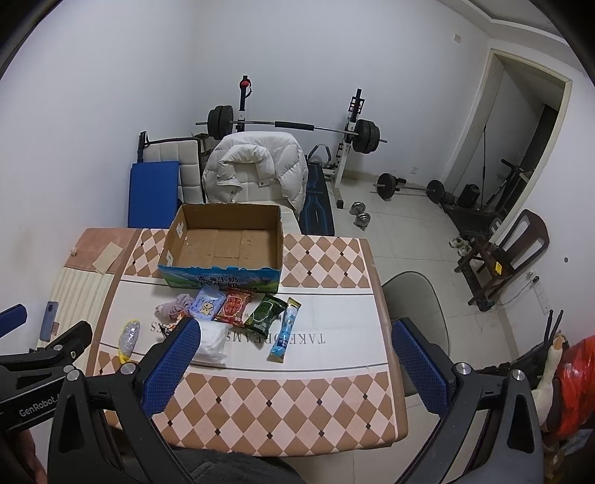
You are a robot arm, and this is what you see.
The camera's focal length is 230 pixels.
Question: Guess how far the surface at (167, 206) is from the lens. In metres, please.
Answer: From where the picture was taken, the surface at (167, 206) is about 1.033 m away.

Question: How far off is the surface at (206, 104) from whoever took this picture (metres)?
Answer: From the viewpoint of this photo, the surface at (206, 104) is 1.674 m away.

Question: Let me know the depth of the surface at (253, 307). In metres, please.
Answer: The surface at (253, 307) lies at roughly 0.579 m from the camera.

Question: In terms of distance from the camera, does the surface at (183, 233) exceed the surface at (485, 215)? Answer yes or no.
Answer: no

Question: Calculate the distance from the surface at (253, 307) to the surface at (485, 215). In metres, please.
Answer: distance from the surface at (253, 307) to the surface at (485, 215) is roughly 3.484 m

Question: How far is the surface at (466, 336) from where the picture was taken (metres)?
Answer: The surface at (466, 336) is at a depth of 1.287 m.

